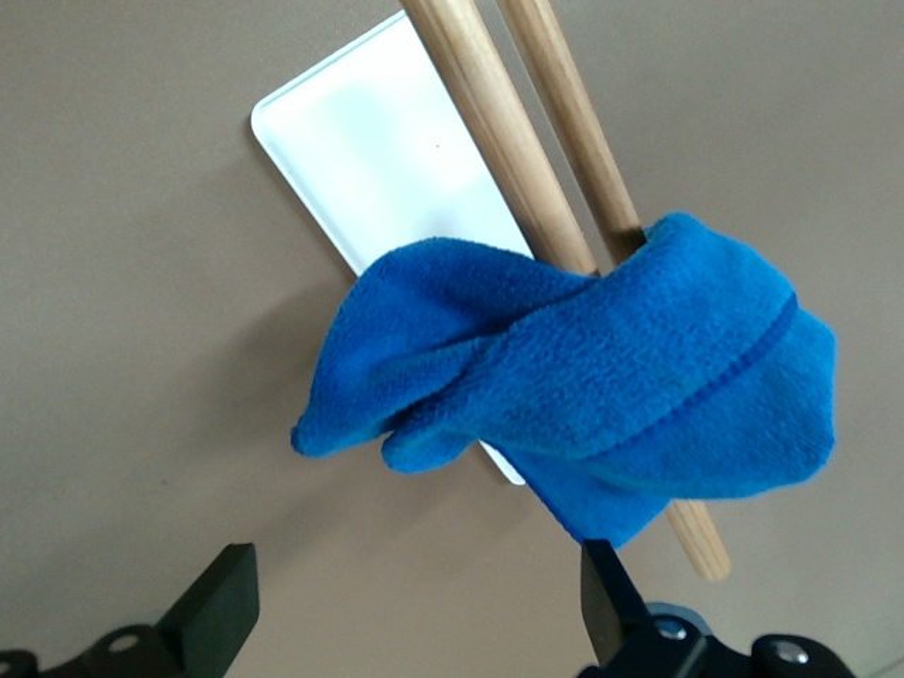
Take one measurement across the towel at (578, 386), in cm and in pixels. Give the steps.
True size ~ 15.1 cm
Edges: (303, 416), (836, 359)
Size in pixels = sqrt((836 - 303)**2 + (416 - 359)**2) = 536 px
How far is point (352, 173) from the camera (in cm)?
24.9
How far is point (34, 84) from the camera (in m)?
0.200
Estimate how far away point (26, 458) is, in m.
0.221
